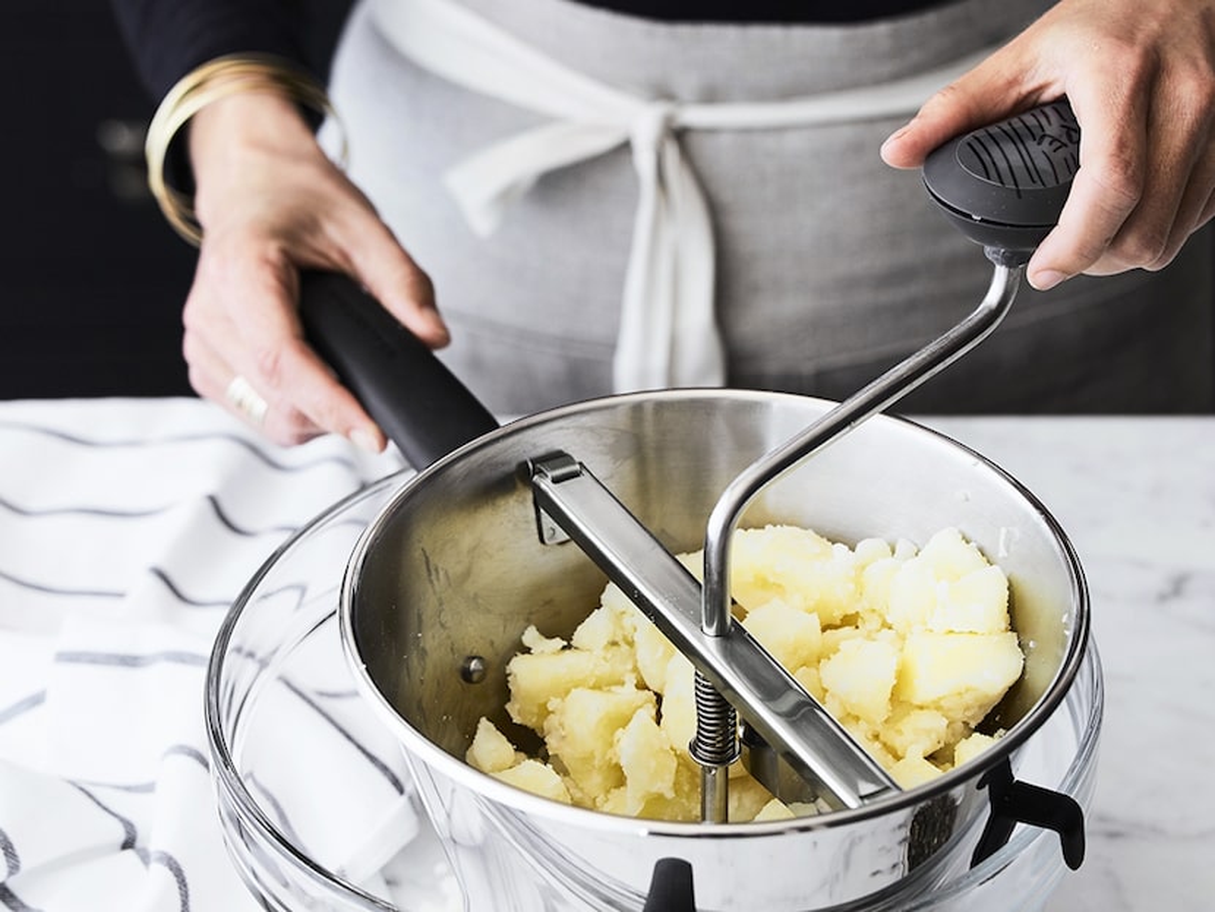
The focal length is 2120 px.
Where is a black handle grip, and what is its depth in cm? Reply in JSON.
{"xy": [390, 371], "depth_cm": 61.6}
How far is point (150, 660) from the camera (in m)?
0.66
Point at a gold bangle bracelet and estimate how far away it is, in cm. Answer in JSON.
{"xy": [204, 95], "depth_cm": 79.6}
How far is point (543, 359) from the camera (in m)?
0.94
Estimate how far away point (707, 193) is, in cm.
88.1
